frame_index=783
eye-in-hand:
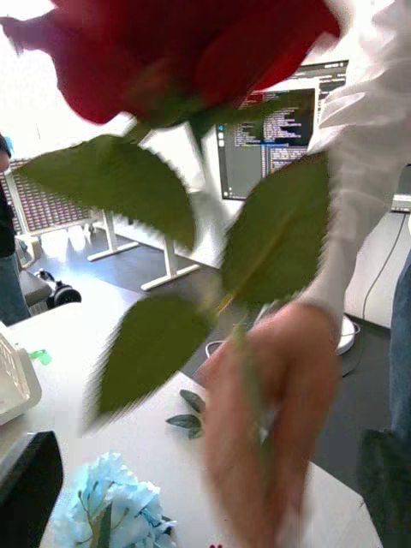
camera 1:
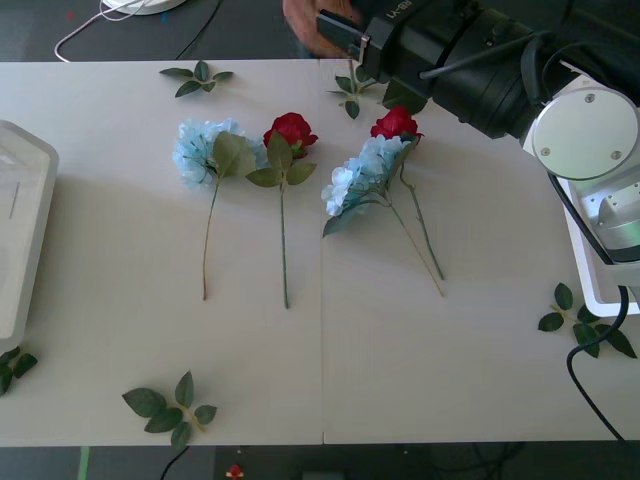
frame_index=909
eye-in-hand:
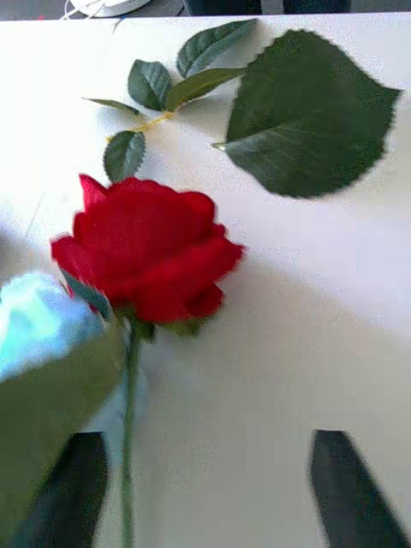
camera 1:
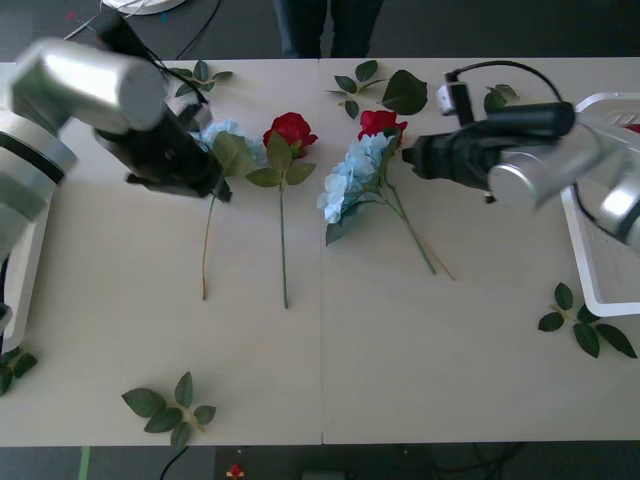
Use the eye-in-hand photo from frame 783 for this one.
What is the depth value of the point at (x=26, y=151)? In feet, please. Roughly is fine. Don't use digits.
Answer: thirteen feet
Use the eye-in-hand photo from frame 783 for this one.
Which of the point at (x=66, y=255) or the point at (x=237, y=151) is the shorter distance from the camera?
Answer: the point at (x=237, y=151)
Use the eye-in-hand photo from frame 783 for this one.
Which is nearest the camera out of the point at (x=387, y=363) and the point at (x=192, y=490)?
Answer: the point at (x=192, y=490)
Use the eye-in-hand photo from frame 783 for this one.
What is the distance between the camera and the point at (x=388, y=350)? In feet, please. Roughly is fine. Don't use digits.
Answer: six feet
